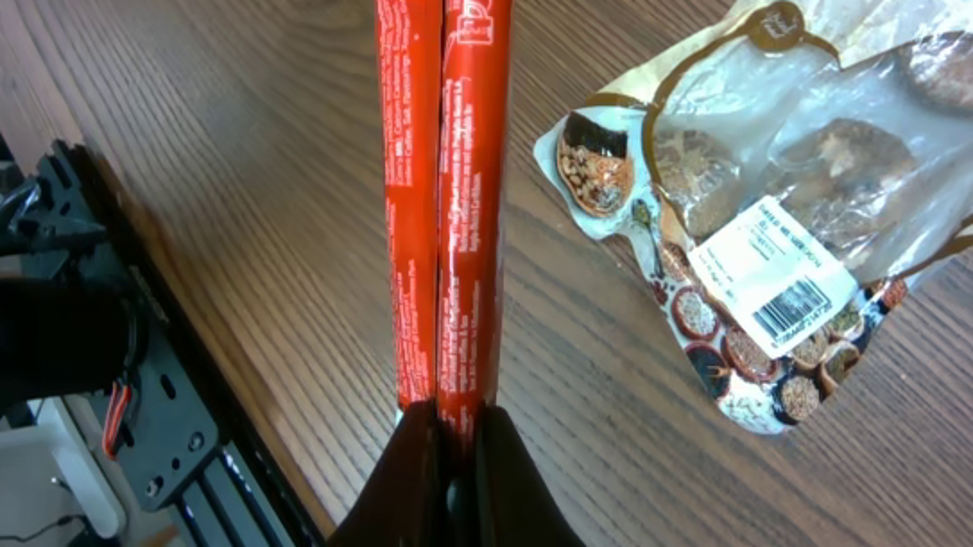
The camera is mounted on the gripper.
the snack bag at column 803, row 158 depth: 217 mm
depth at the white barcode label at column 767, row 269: 209 mm
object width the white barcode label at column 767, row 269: 46 mm
